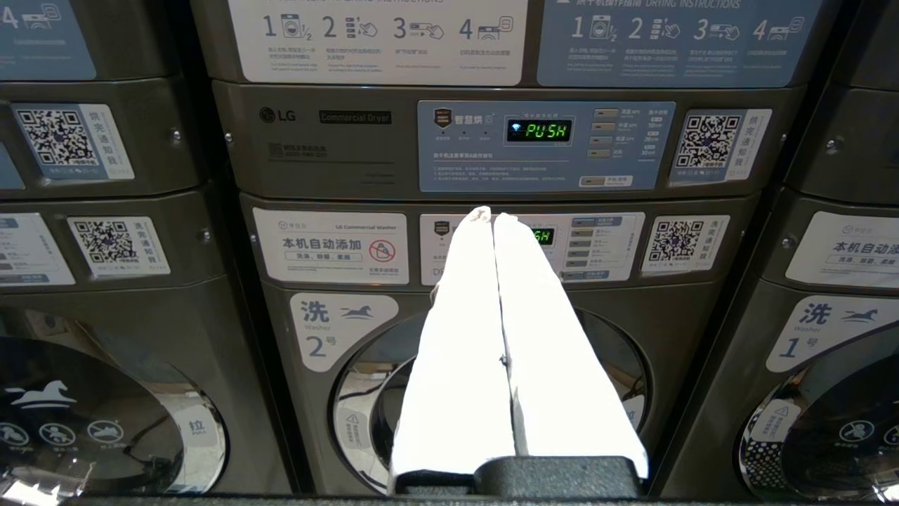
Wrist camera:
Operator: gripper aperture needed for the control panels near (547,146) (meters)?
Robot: 0.101 meters
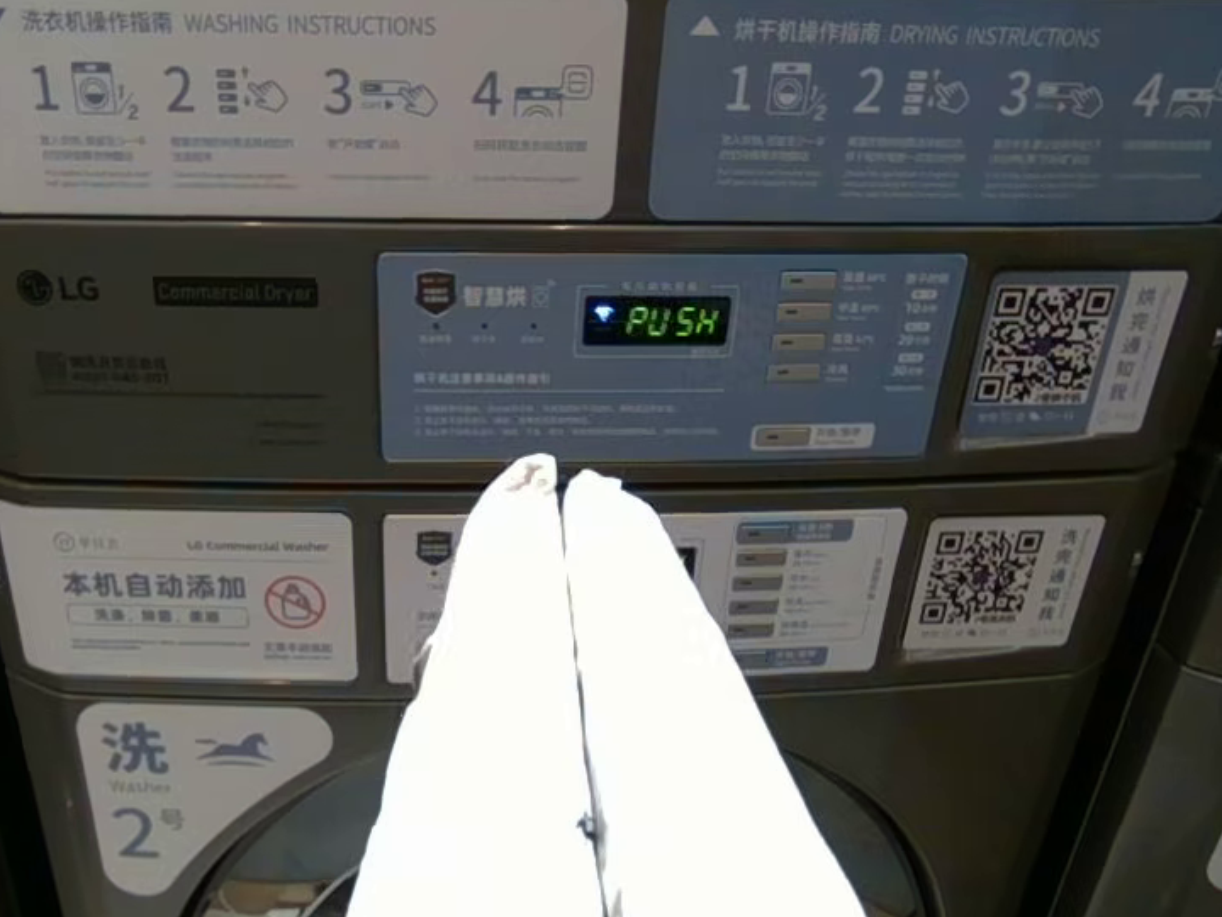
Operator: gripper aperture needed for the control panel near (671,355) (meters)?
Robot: 0.102 meters
